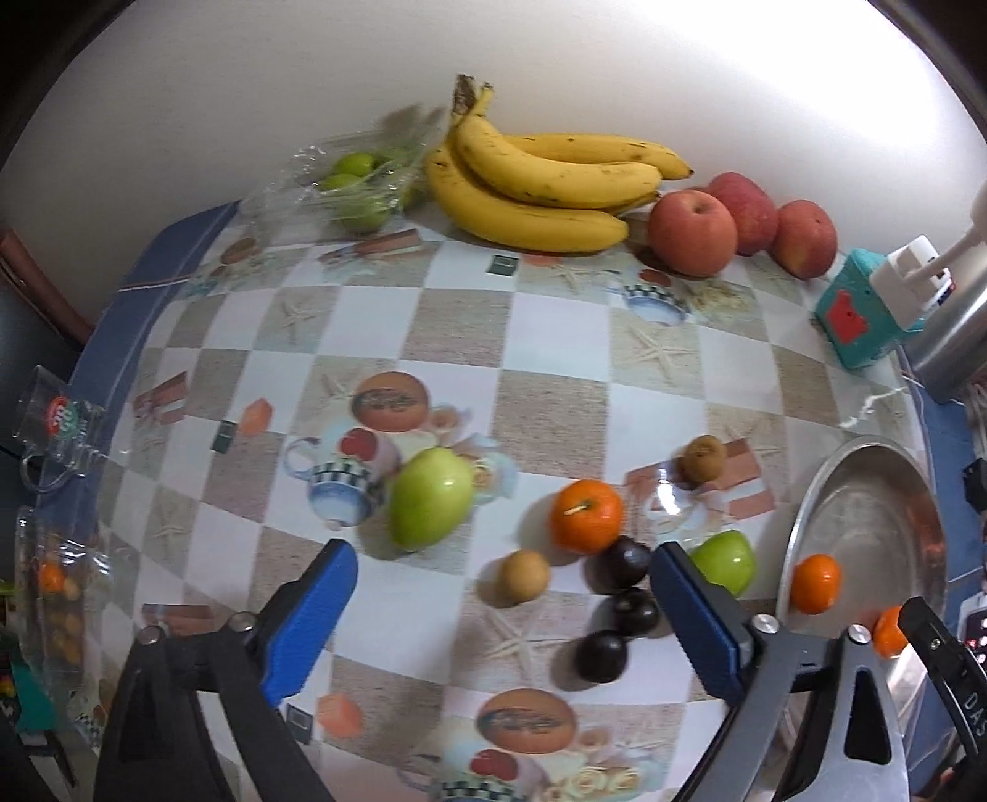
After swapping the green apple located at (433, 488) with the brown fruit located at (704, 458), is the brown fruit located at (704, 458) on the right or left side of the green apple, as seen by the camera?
left
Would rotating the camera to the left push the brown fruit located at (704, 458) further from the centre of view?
yes
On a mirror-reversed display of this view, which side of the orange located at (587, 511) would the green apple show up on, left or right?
right
